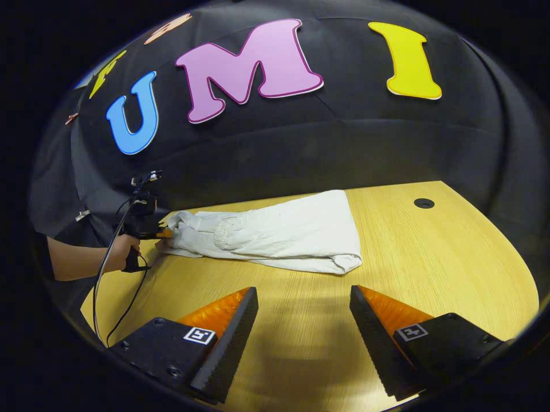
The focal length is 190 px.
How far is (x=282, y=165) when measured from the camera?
47.9cm

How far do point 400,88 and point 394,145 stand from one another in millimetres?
183

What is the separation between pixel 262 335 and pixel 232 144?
18.81 inches

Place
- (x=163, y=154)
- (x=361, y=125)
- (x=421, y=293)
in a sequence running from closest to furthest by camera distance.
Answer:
(x=421, y=293) < (x=361, y=125) < (x=163, y=154)

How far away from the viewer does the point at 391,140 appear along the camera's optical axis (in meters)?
0.370

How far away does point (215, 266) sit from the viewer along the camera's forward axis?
342 mm

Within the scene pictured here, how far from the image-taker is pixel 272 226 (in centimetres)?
33.8

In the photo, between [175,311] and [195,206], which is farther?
[195,206]

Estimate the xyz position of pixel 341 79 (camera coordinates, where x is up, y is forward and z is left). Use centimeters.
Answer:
(34.1, 31.0, -14.0)

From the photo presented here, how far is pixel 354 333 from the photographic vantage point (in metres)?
0.149

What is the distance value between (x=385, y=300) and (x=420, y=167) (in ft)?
1.590

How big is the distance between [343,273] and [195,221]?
40.4 centimetres

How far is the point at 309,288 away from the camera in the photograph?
0.238m

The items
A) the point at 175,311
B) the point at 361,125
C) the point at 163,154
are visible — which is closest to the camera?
the point at 175,311

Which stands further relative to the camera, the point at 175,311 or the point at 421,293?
the point at 175,311

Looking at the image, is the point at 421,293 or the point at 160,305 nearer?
the point at 421,293

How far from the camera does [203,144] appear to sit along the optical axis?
0.471 meters

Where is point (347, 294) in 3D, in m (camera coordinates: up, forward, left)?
(-0.137, 0.208, -0.095)

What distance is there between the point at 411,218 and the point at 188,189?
0.650 m

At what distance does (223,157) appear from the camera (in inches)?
19.27

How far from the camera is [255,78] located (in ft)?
1.128

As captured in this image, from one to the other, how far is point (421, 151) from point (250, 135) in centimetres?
46.8

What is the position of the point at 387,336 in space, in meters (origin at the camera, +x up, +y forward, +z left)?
(-0.077, 0.057, -0.054)
